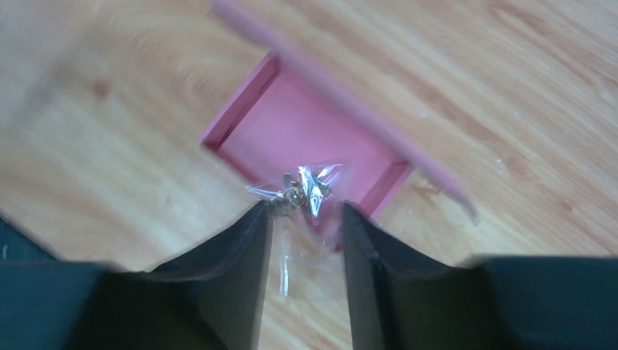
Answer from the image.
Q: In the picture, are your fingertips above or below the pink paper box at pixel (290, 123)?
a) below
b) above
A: a)
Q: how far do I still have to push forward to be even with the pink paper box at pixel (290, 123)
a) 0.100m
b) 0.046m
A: a)
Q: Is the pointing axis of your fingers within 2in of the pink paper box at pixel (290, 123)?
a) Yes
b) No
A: a)
